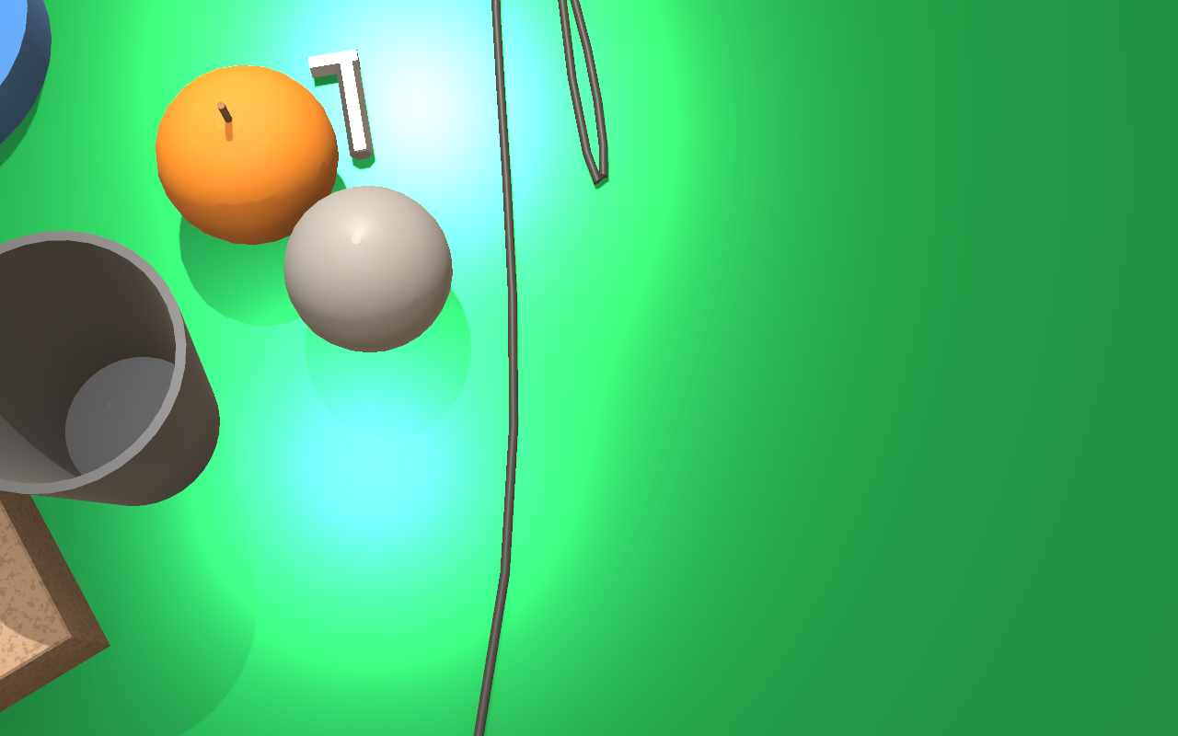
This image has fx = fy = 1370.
Quick one: depth of the hex key at (349, 97), in millimetres?
Answer:
508 mm
Along the viewing direction, how far away is the ball at (368, 269), in millimetres?
Answer:
440 mm
Kindly provide the distance between pixel (121, 304) and the ball at (368, 269). In millimetres, please.
Answer:
82 mm
Camera distance of the cup at (97, 375), in millimetres?
Answer:
482 mm
Identify whichever of pixel (121, 304) and pixel (941, 113) lies farther from the camera.
Answer:
Pixel (941, 113)
